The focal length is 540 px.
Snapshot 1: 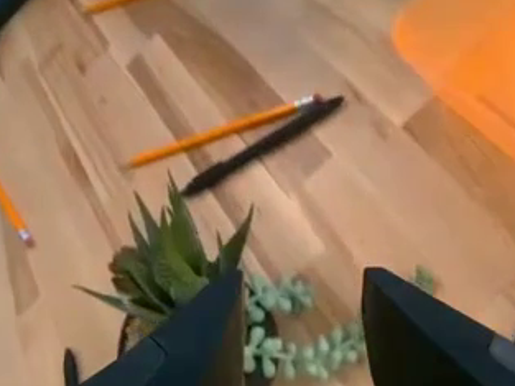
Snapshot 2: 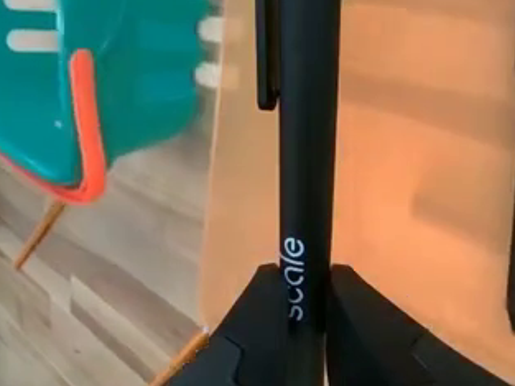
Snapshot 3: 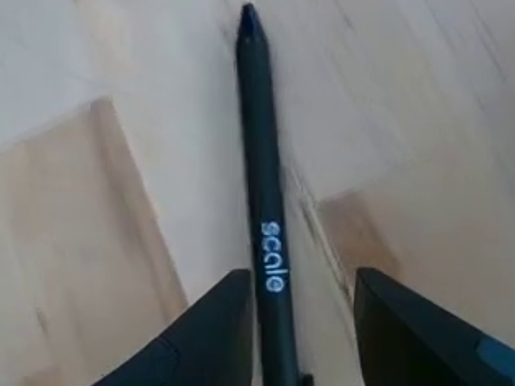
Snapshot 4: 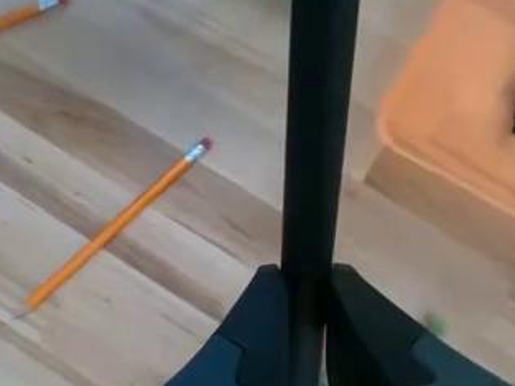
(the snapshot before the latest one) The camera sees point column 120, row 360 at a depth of 15.0 cm.
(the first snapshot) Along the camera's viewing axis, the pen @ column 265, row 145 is 39.7 cm out.
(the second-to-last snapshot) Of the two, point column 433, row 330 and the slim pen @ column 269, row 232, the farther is the slim pen @ column 269, row 232.
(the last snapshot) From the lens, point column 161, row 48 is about 36.3 cm away.
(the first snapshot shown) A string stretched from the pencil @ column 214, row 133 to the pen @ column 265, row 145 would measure 5.0 cm.
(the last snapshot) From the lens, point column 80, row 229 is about 37.5 cm away.
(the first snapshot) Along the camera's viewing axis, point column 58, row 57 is 57.1 cm out.
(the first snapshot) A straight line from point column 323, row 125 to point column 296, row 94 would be 3.8 cm long.
